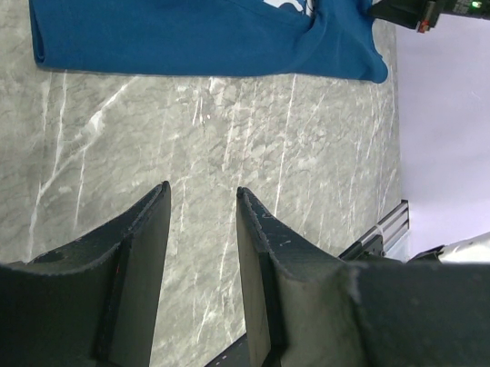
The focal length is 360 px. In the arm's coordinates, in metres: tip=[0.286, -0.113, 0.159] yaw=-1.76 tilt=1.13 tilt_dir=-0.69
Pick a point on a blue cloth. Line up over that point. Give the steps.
Blue cloth: pixel (150, 3)
Where the gripper would land: (58, 179)
Offset right in the image: about 0.065 m
Offset up in the image: about 0.146 m
Image right, in the arm's axes = (cos(yaw), sin(yaw)) = (cos(-1.76), sin(-1.76)) = (-0.188, -0.982)
Image up, in the arm's axes = (-sin(yaw), cos(yaw)) = (0.982, -0.188)
Move = offset right * image right + offset up * image up = 0.065 * (-0.188, -0.982) + 0.146 * (0.982, -0.188) = (0.131, -0.091) m
Target = tip + move = (0.286, -0.113) + (0.131, -0.091) = (0.417, -0.204) m
Length of the move = sqrt(0.131^2 + (-0.091)^2) = 0.160 m
Lined up before the move (within 0.02 m)? 0.160 >= 0.02, so no
